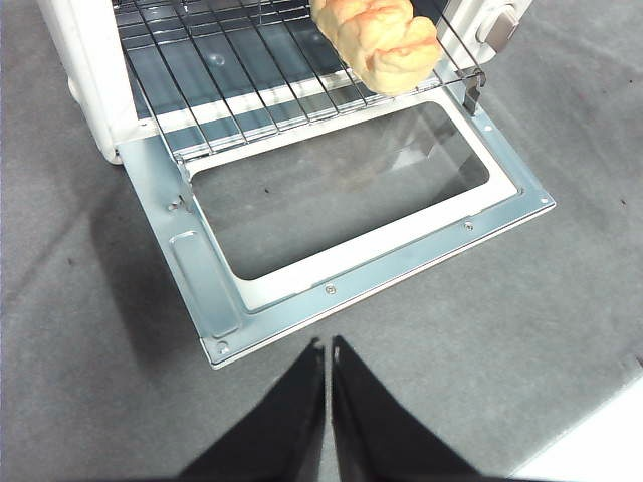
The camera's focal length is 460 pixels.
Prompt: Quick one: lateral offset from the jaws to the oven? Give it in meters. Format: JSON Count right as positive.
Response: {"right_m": -0.025}

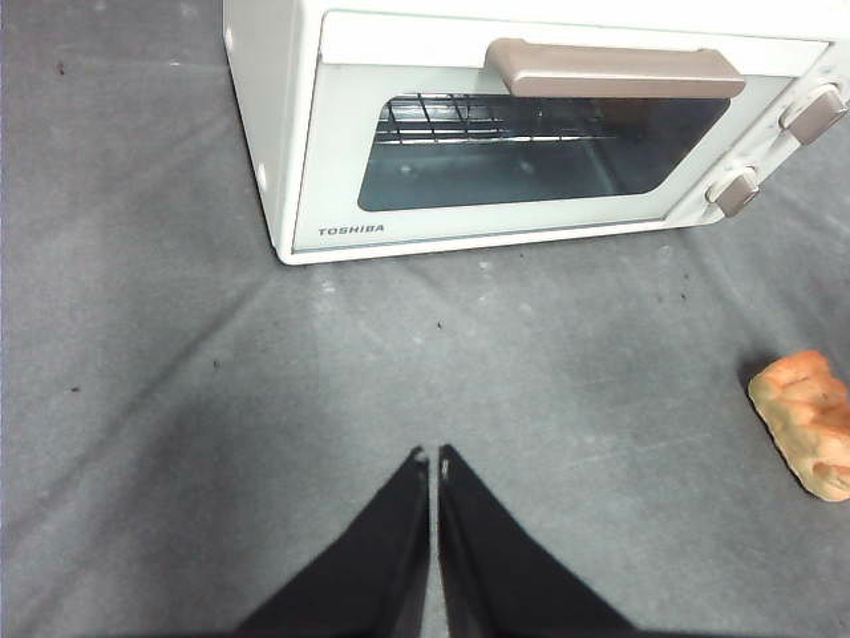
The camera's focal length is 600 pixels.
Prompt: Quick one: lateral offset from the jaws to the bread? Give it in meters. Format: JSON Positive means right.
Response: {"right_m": 0.254}

